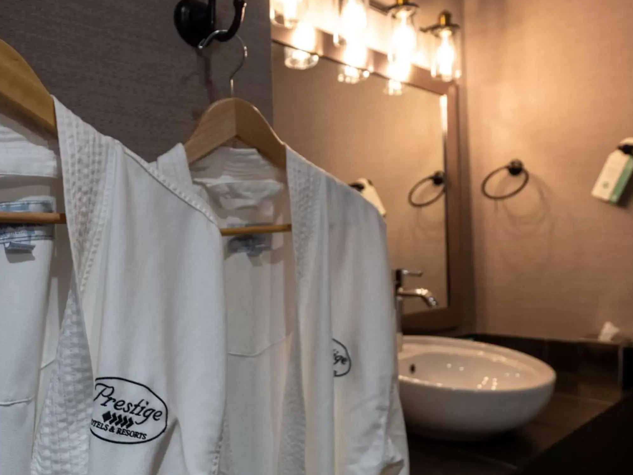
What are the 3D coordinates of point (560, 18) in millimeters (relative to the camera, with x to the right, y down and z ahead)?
(831, -748, 1965)

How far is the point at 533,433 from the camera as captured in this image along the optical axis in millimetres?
1326

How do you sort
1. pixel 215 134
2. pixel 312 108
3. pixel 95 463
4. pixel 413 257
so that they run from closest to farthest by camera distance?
pixel 95 463, pixel 215 134, pixel 312 108, pixel 413 257

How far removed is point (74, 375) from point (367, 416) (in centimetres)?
45

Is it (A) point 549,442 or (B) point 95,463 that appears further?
(A) point 549,442

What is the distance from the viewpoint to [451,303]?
203cm

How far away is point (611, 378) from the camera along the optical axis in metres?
1.77

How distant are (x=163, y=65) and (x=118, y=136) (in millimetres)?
141

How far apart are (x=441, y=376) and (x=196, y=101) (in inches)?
41.4

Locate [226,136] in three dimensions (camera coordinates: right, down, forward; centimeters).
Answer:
(-12, -14, 75)

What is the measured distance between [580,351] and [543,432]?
2.00ft

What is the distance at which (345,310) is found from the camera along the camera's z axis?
852 millimetres

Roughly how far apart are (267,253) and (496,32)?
5.47 feet

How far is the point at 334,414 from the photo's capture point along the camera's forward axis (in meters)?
0.80

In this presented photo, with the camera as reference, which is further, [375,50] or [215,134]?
[375,50]

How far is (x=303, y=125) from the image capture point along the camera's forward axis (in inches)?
59.3

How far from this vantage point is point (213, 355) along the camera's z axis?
0.62 meters

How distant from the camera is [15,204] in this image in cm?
57

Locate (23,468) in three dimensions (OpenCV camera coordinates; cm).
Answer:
(-30, 24, 54)

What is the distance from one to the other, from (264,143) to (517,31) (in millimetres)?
1614

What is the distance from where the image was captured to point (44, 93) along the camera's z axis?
0.55 meters

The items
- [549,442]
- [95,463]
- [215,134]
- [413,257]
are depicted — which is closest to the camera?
[95,463]

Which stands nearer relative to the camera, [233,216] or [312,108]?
[233,216]
